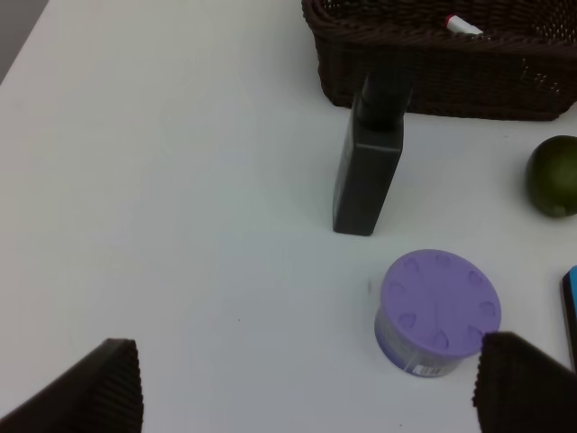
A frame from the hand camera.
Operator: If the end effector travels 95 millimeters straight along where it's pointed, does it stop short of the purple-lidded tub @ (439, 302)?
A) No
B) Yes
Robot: B)
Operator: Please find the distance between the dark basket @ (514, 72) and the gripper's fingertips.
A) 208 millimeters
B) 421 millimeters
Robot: B)
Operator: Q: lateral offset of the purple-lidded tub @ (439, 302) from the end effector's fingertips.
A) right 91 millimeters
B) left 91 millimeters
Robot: A)
